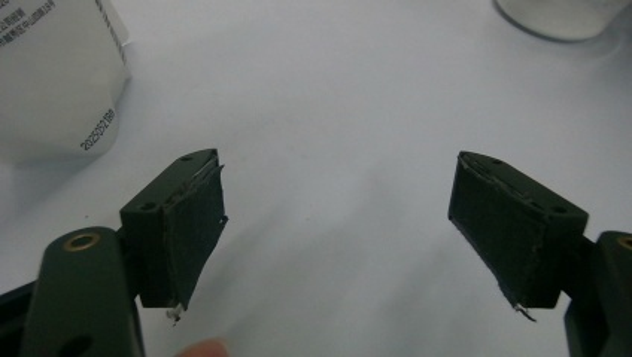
Query: Work out whether the surface at <221, 87> or the surface at <583, 98> is the more distant one.
Result: surface at <583, 98>
Query: Quick one: depth of the jar at <559, 14>? [metres]
Result: 0.207
Query: Let me check the distance from the jar at <559, 14> to the surface at <453, 264>. [metres]
Result: 0.191
Query: Is the surface at <251, 127> farther from the camera than the surface at <349, 36>, or is it the other way around?
Result: surface at <349, 36>
Query: what depth is the surface at <522, 191> at
[metres]
Result: 0.078
Query: What's the distance between the surface at <583, 98> and the surface at <522, 191>? [metres]
Result: 0.170
